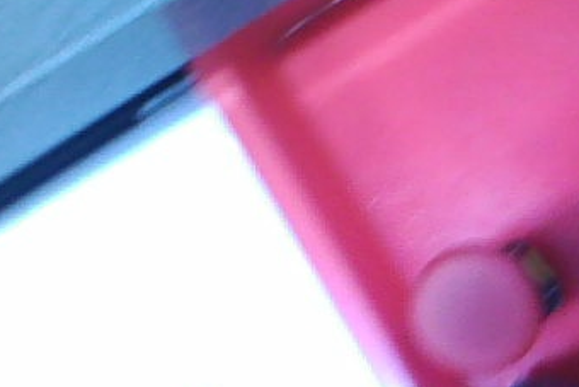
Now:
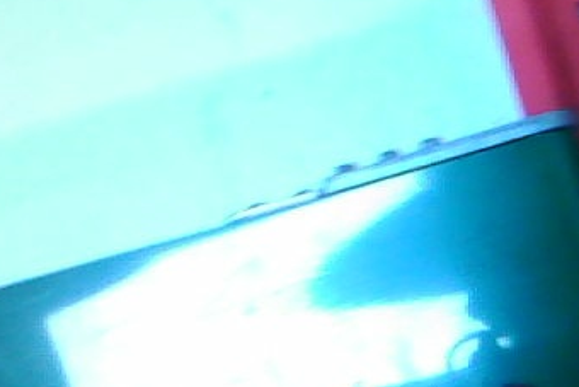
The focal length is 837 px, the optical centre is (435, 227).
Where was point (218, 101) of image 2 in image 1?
out of view
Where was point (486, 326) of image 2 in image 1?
out of view
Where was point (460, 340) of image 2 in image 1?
out of view
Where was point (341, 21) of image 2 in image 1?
[209, 363]
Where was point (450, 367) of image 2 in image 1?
out of view
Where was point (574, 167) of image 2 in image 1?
out of view
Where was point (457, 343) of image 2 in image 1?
out of view
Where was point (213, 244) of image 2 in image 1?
out of view
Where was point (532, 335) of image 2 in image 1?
out of view
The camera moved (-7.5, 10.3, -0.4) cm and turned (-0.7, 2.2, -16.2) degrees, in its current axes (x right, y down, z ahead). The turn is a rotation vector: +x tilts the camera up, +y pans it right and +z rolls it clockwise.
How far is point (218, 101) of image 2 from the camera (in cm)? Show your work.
In image 1: out of view, so can't triangulate
Depth by eye ≈ 33.6 cm
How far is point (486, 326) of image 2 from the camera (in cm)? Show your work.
In image 1: out of view, so can't triangulate
Depth by eye ≈ 24.5 cm
